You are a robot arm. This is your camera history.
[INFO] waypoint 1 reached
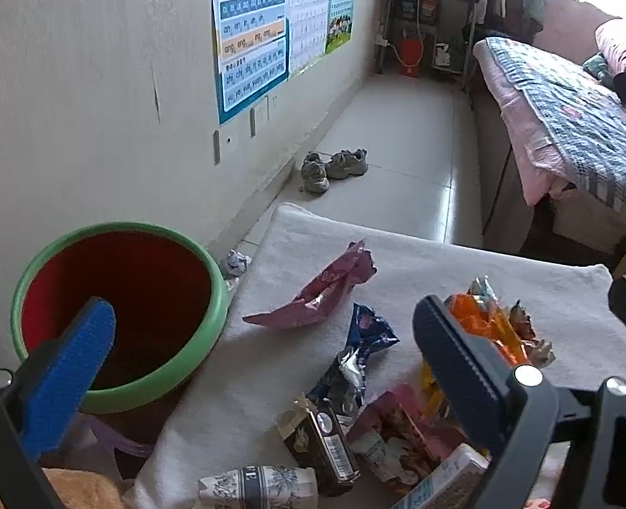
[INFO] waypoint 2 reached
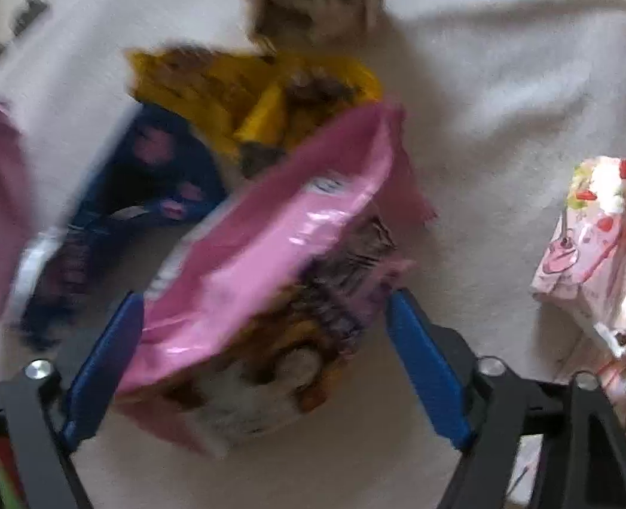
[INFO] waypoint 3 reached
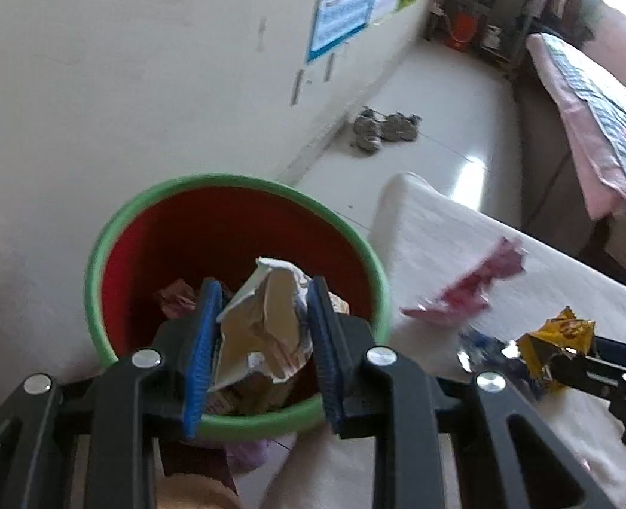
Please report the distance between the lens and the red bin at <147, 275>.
The red bin at <147, 275> sits 352 mm from the camera.
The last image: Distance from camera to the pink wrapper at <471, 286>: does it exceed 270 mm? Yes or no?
Yes.
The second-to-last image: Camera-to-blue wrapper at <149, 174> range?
The depth at the blue wrapper at <149, 174> is 132 mm.
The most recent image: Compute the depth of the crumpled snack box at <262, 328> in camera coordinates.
By my estimate, the crumpled snack box at <262, 328> is 110 mm from the camera.
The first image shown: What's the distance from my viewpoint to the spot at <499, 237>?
The spot at <499, 237> sits 909 mm from the camera.
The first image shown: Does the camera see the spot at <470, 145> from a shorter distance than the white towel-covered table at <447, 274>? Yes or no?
No.
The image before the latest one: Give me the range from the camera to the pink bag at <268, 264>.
The pink bag at <268, 264> has a depth from the camera of 107 mm.
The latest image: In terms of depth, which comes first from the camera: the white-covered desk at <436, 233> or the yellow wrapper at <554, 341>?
Looking at the white-covered desk at <436, 233> and the yellow wrapper at <554, 341>, the camera sits closer to the yellow wrapper.
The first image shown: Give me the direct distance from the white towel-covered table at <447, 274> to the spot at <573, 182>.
The Euclidean distance from the white towel-covered table at <447, 274> to the spot at <573, 182> measures 403 mm.
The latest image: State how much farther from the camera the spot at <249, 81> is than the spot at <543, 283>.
Taking the spot at <543, 283> as the reference, the spot at <249, 81> is farther away by 135 mm.
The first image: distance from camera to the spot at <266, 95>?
The depth at the spot at <266, 95> is 959 mm.
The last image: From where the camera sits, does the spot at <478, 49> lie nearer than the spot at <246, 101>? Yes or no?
No.
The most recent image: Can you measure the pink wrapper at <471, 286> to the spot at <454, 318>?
The distance from the pink wrapper at <471, 286> to the spot at <454, 318> is 54 mm.
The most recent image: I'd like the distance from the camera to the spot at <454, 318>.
Along the camera's viewing axis, the spot at <454, 318> is 297 mm out.
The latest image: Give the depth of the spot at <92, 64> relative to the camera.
The spot at <92, 64> has a depth from the camera of 254 mm.
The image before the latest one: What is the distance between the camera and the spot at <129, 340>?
The depth of the spot at <129, 340> is 95 mm.
